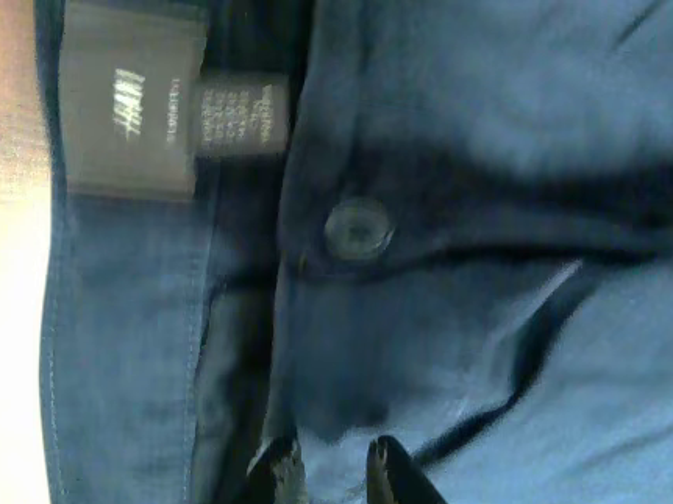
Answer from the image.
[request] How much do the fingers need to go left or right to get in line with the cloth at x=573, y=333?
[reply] Probably 7.5 cm to the right.
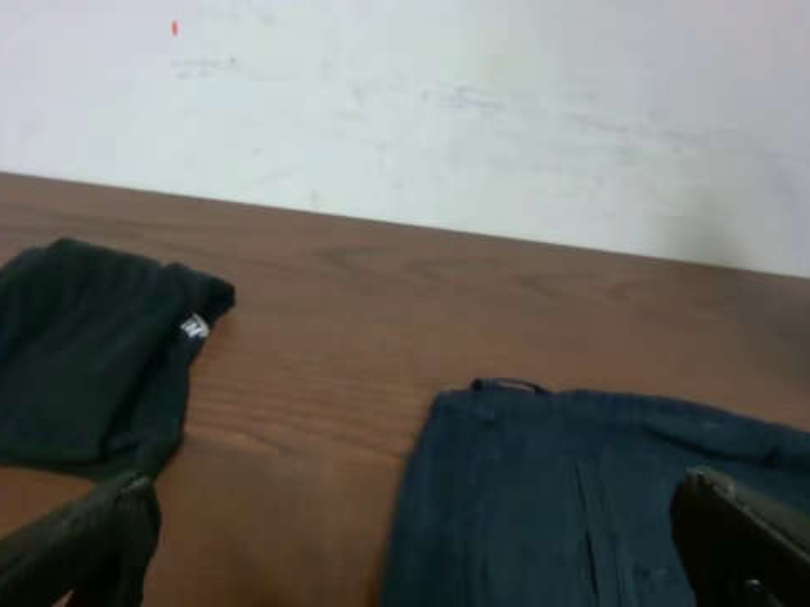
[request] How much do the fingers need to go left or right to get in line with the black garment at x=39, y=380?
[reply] Probably 20.9 cm to the left.
